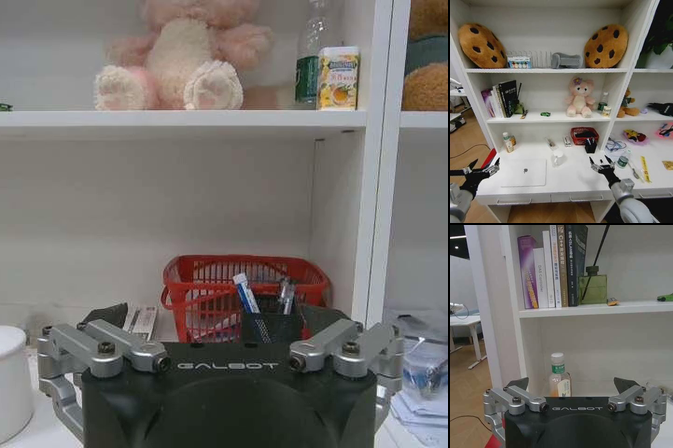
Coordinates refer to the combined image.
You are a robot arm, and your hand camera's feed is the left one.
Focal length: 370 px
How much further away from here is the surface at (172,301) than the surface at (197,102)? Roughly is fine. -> 4 inches
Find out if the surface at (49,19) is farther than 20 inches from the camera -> yes
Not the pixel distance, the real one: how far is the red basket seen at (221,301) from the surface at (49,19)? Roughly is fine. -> 23 inches
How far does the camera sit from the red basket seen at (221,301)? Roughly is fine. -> 20 inches
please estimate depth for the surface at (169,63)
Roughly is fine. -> 20 inches
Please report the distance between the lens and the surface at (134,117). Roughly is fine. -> 17 inches
